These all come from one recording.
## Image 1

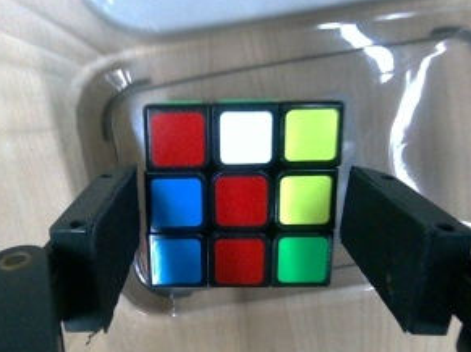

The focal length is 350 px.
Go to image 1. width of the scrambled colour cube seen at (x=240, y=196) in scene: 4.6 cm
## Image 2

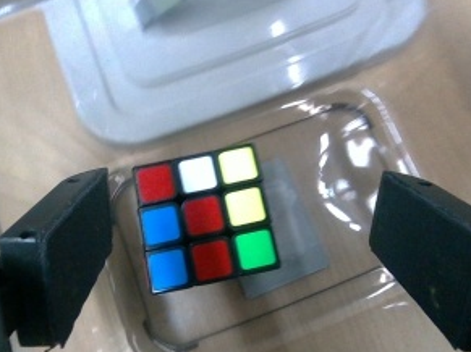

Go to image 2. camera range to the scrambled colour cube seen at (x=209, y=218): 15.0 cm
